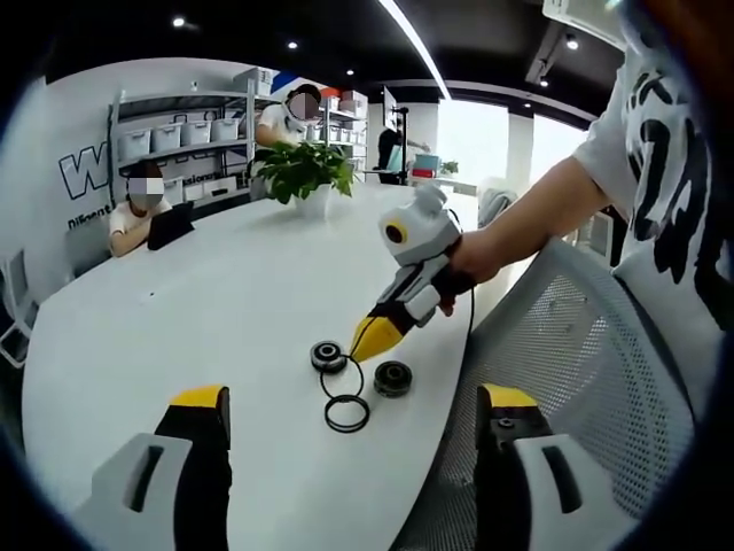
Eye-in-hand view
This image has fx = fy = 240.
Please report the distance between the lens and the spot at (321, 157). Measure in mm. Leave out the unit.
792

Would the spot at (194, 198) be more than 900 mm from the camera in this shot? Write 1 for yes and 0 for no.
1

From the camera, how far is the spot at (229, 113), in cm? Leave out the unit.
213.9

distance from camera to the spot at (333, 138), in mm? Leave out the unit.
3486

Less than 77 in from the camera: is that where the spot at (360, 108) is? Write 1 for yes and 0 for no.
0

